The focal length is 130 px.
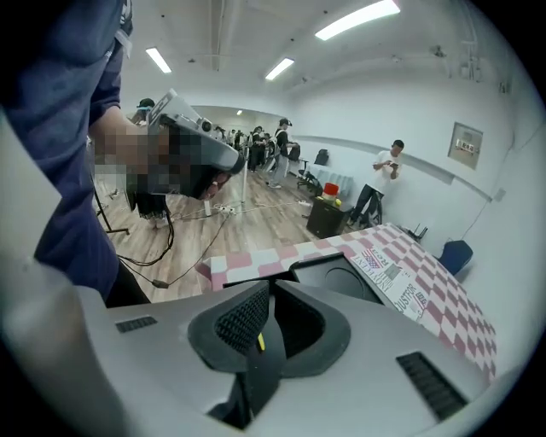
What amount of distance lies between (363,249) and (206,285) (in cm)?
110.5

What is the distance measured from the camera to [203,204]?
6.465 ft

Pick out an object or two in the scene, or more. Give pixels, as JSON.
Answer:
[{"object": "dark flat strip", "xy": [266, 363]}]

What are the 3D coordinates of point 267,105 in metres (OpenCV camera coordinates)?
(-0.170, -3.767, 3.543)

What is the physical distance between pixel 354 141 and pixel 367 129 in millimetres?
374

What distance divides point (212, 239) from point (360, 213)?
250.5 centimetres

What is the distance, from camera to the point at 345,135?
93.97 inches

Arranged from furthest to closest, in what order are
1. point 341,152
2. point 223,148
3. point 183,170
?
point 341,152
point 183,170
point 223,148

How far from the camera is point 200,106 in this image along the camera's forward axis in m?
3.10

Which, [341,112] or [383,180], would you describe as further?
[341,112]

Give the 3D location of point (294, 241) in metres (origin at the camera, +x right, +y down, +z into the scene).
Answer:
(0.274, 0.310, 1.556)

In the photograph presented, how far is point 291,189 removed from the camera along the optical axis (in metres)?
3.16

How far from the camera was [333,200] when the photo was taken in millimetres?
1621

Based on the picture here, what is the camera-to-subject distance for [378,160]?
1560 mm

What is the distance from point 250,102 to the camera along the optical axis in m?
3.35

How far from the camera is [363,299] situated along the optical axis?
18.2 cm

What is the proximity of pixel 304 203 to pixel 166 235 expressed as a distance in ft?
7.66

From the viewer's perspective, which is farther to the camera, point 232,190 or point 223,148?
point 232,190
